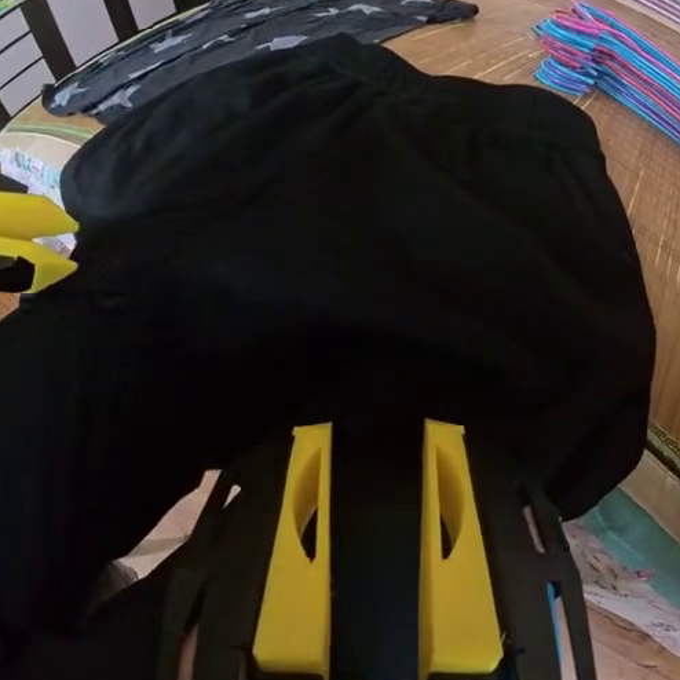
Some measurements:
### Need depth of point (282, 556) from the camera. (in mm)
68 mm

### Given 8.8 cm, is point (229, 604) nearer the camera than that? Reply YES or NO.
YES

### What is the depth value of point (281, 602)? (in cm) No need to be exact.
6 cm

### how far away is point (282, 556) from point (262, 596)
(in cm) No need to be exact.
1 cm

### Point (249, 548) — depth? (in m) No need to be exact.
0.07 m

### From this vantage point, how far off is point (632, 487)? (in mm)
162 mm

